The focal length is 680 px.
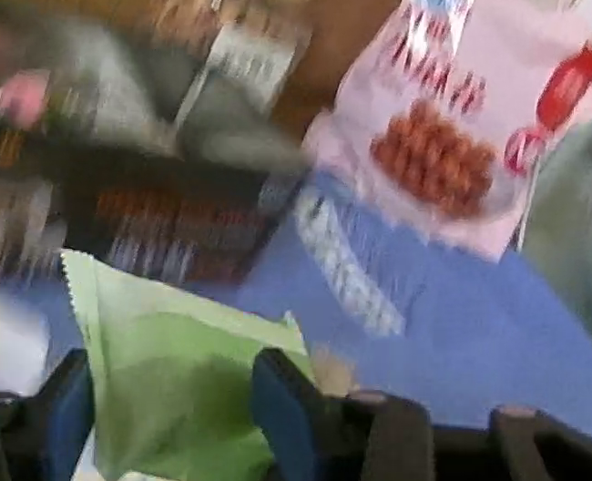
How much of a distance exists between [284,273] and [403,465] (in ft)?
1.122

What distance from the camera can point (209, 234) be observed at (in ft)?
1.094

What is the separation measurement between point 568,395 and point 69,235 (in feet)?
1.369

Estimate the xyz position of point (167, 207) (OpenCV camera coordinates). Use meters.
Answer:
(-0.058, -0.015, 0.302)

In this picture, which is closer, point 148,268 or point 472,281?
point 148,268

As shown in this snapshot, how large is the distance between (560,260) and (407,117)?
1.053ft

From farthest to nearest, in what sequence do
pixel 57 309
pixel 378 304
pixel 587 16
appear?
pixel 587 16, pixel 378 304, pixel 57 309

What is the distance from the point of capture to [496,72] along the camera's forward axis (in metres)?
0.536

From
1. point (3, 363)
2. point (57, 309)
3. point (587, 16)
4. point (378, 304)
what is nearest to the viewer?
point (3, 363)

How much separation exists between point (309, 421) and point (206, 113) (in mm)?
249

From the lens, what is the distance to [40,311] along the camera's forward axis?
0.912 ft

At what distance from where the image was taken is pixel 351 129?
0.593 metres

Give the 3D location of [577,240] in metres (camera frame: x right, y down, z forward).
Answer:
(0.331, 0.002, 0.746)

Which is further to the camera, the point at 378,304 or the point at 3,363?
the point at 378,304

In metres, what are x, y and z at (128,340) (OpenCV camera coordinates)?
(-0.036, 0.022, 0.145)

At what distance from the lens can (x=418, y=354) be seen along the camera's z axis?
0.432m

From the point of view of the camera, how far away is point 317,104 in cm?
60.5

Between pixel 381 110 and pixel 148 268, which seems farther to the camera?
pixel 381 110

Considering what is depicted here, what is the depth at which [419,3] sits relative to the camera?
532mm

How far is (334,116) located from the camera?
1.971 feet

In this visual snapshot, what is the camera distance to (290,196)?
350 mm

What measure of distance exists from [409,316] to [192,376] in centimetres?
33.1

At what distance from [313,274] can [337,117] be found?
205 millimetres
